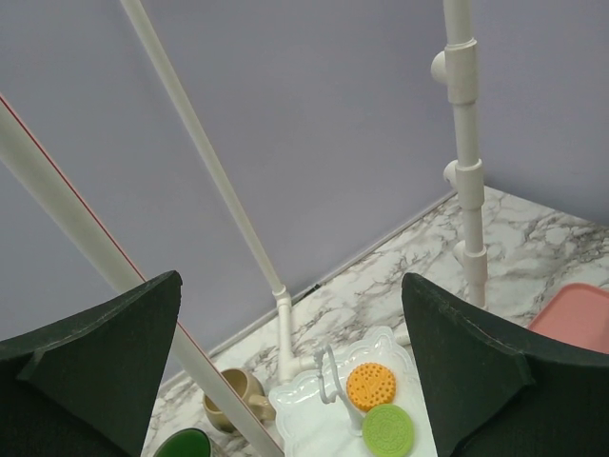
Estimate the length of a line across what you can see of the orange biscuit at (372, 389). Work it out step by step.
Real size ≈ 4.2 cm
Edge pixels: (362, 364), (378, 405)
Size in pixels = √((378 − 362)² + (405 − 364)²) = 44 px
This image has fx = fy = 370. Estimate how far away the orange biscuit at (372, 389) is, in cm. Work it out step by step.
Depth = focal length × real size / size in pixels = 370 × 4.2 / 44 = 35.3 cm
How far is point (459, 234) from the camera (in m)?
0.862
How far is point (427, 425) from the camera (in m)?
0.322
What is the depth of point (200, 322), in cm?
80.0
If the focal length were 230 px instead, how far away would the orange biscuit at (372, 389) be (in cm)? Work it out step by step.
Depth = focal length × real size / size in pixels = 230 × 4.2 / 44 = 22.0 cm
